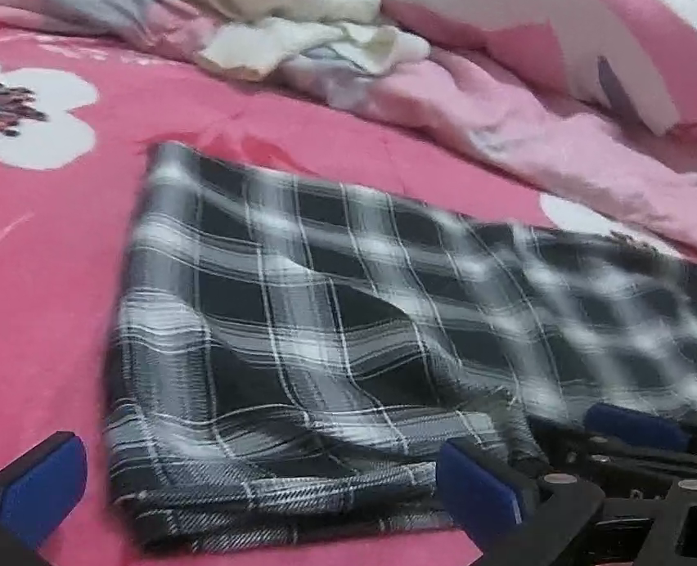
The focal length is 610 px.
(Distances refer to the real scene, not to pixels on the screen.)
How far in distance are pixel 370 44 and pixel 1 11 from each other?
1.396 ft

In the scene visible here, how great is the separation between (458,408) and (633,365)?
0.536ft

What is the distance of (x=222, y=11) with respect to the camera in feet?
2.073

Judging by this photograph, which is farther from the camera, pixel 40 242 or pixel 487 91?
pixel 487 91

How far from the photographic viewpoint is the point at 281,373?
231 mm

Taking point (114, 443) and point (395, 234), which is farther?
point (395, 234)

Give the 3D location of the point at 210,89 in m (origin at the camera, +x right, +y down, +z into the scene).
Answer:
(-0.131, -0.190, 0.566)

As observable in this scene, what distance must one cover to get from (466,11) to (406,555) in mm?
668

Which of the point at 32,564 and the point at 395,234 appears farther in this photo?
the point at 395,234

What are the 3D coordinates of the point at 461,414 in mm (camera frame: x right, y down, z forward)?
(45, 51, 235)

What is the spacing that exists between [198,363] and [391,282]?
5.63 inches

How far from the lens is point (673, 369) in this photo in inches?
13.62

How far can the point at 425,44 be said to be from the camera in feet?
2.158

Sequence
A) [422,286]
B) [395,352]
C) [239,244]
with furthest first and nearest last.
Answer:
[422,286], [239,244], [395,352]

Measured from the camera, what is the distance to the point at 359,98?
61.0 centimetres

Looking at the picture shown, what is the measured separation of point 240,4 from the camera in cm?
61.9

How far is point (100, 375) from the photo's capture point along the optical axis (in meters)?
0.209

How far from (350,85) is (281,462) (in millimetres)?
490

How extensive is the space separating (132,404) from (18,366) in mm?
54

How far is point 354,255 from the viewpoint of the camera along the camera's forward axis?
13.61 inches

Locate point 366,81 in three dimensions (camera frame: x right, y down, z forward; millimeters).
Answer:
(22, -206, 606)

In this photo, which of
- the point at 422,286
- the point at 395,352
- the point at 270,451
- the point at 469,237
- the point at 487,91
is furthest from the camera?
the point at 487,91

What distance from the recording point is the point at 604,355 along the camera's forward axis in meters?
0.341
